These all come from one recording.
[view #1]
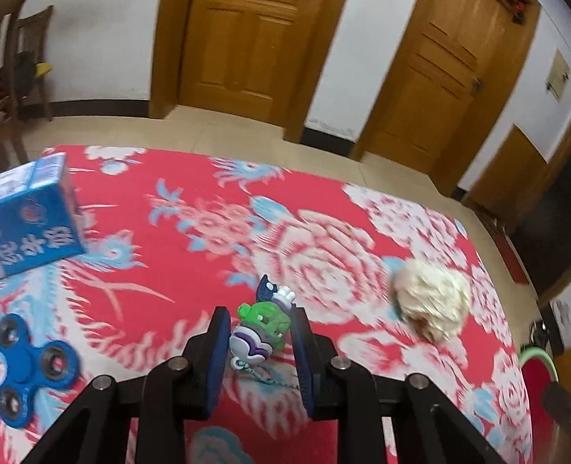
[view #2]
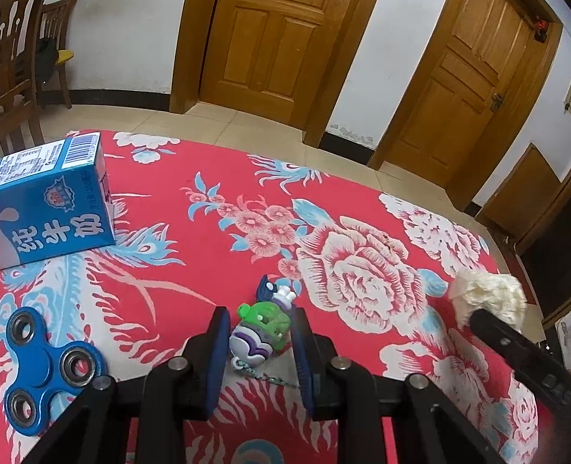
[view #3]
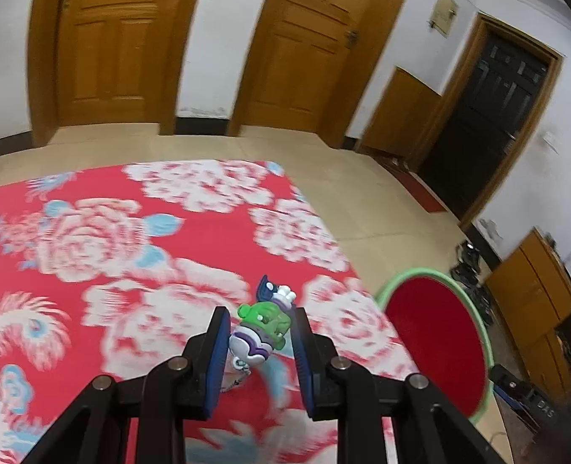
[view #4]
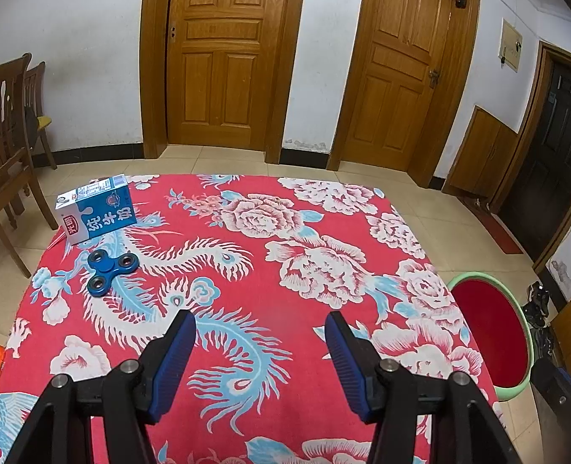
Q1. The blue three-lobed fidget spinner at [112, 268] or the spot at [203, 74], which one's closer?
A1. The blue three-lobed fidget spinner at [112, 268].

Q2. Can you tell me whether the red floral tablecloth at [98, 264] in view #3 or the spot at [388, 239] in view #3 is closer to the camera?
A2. The red floral tablecloth at [98, 264] in view #3.

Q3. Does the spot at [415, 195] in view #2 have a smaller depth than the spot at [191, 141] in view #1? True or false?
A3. False.

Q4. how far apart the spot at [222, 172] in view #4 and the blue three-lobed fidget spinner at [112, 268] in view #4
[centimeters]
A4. Approximately 144.8 centimetres.

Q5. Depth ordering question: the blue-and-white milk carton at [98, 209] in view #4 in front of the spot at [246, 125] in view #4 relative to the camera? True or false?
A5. True.

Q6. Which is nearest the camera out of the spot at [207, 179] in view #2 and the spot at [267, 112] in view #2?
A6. The spot at [207, 179] in view #2.

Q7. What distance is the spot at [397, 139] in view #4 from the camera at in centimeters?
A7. Approximately 199.4 centimetres.

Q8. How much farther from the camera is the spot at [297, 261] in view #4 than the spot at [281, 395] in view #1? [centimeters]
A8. 19.2 centimetres.

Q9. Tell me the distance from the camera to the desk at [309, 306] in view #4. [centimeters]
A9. Approximately 26.5 centimetres.

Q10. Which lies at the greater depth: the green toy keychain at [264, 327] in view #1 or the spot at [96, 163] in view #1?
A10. The spot at [96, 163] in view #1.

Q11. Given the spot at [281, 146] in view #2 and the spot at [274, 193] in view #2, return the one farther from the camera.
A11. The spot at [281, 146] in view #2.

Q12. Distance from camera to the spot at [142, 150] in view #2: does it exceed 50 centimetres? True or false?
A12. False.

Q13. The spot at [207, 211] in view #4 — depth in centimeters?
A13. Approximately 36.3 centimetres.

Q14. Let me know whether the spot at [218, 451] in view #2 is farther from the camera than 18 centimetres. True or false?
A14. False.

